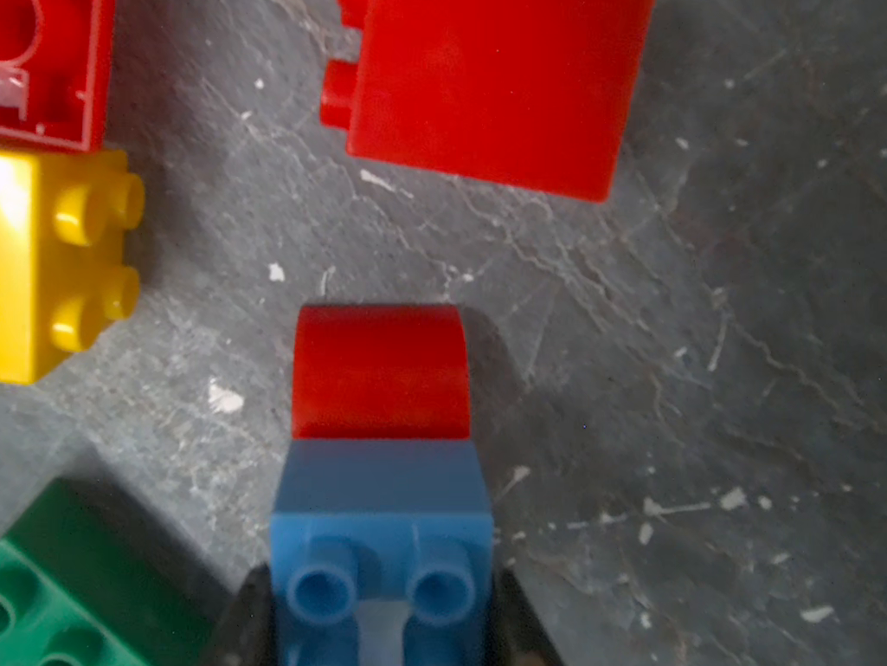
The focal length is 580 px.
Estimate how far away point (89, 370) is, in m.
0.118
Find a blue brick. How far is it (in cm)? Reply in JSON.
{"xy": [379, 518], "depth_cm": 8.0}
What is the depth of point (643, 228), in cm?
11.6
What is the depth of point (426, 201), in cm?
11.4
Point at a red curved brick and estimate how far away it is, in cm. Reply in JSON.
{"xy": [379, 371], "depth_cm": 10.1}
